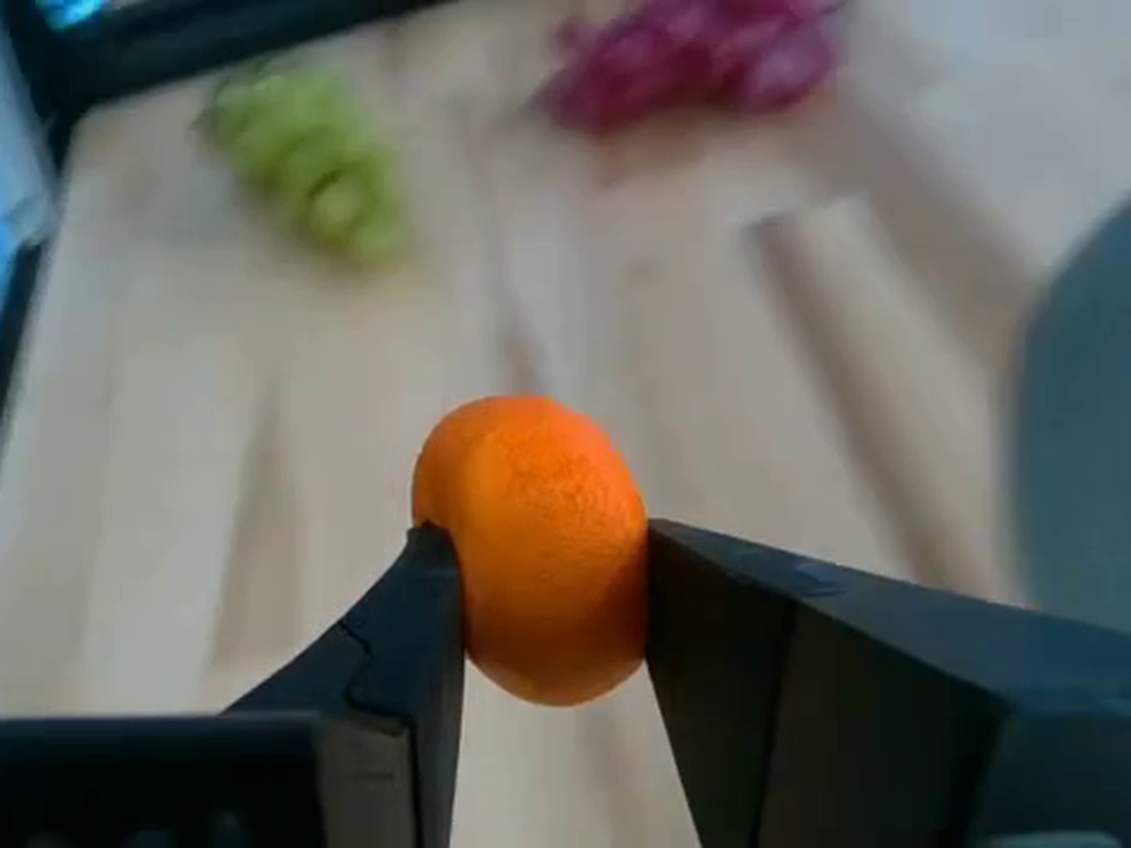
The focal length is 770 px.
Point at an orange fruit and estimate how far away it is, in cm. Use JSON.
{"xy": [524, 486], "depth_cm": 9.7}
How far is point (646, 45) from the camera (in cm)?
31.0
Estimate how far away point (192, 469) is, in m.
0.291
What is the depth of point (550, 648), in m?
0.093
